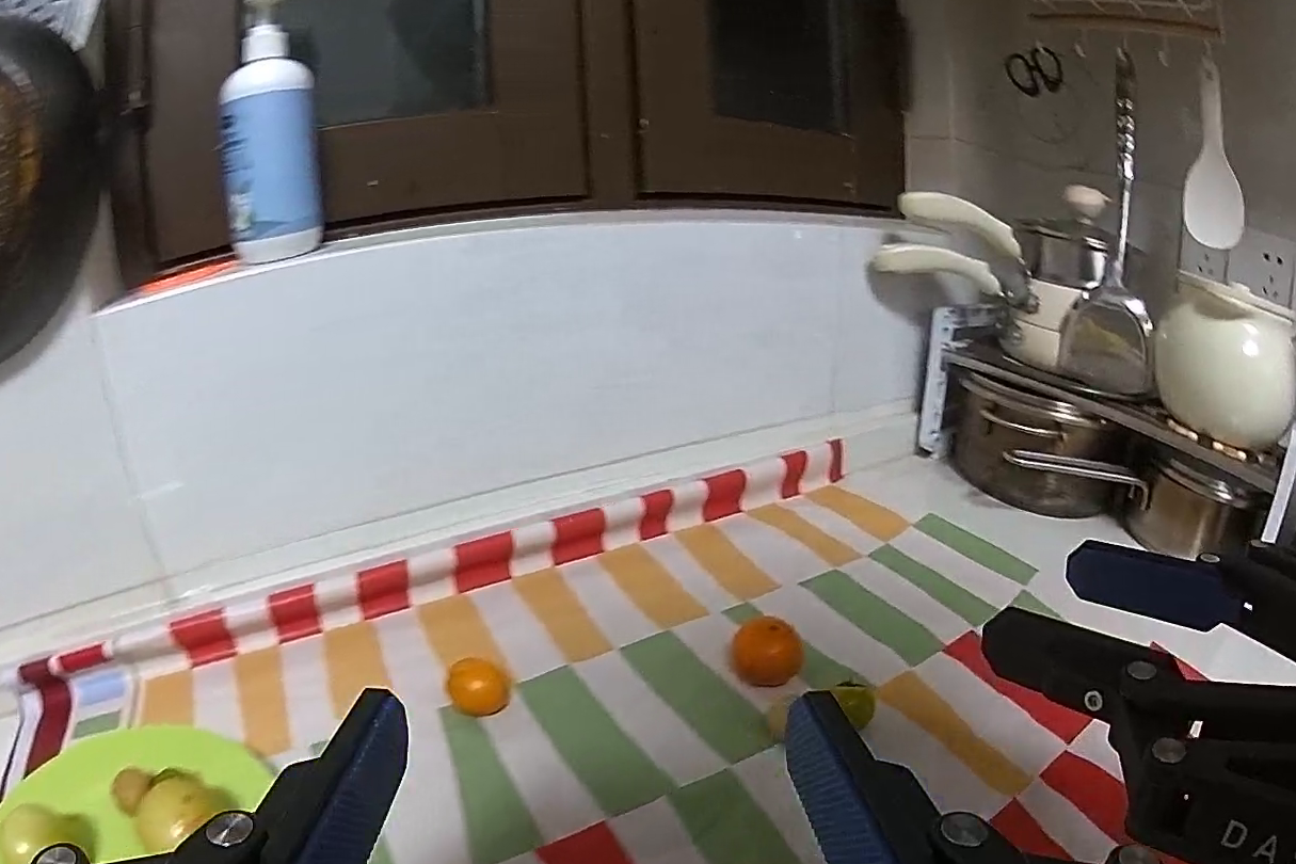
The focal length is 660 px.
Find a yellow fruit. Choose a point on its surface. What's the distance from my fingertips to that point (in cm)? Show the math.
Where the fingertips would meet: at (595, 701), depth ≈ 13.1 cm
Yellow fruit: at (476, 688), depth ≈ 34.3 cm
Ahead = object depth - fingertip depth = 34.3 - 13.1 = 21.2 cm
Right of the fingertips ≈ -6.5 cm
Down from the fingertips ≈ 5.1 cm
Straight-line distance = √(ahead² + right² + down²) = √(21.2² + (-6.5)² + 5.1²) = 22.8 cm
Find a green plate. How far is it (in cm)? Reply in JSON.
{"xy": [73, 784], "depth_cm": 26.5}
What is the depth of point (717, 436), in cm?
54.2
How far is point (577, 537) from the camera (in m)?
0.486
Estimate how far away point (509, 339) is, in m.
0.427
